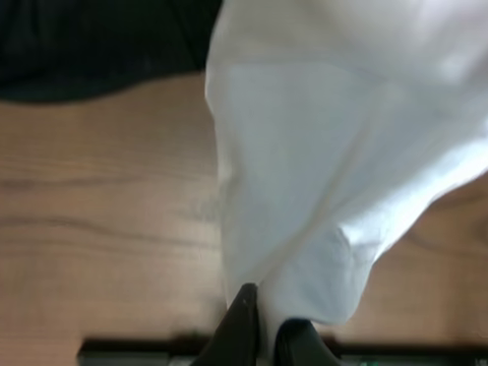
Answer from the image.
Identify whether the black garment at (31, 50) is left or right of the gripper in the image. Left, no doubt.
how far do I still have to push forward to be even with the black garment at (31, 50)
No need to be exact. 9in ahead.
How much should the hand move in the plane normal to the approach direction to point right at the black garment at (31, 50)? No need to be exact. Move 8in left and 2in up.
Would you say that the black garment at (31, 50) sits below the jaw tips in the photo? No.
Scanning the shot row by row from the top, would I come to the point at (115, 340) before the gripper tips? No.
